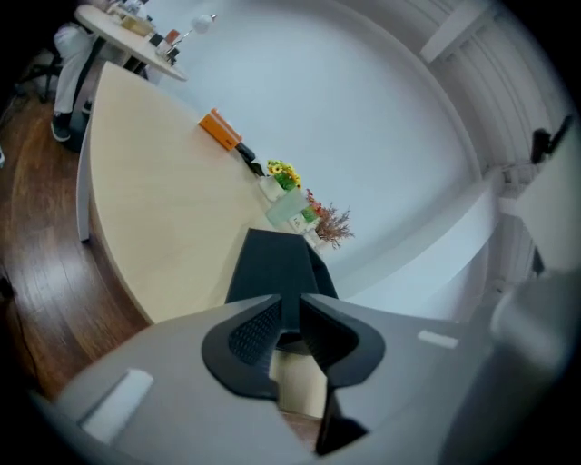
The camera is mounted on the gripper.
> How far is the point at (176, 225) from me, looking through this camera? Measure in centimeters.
14.6
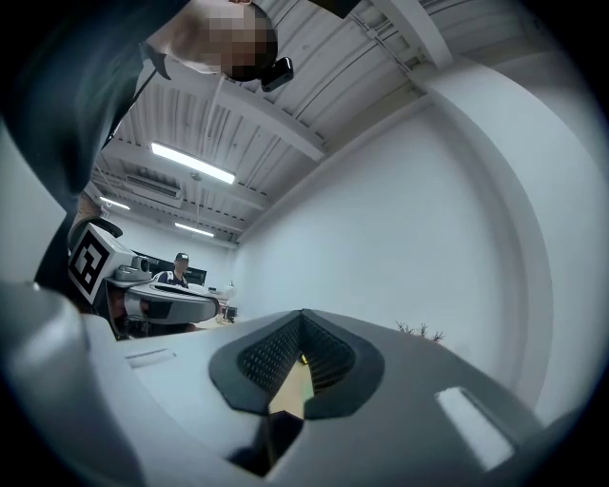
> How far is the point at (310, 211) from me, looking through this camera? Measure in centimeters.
177.1
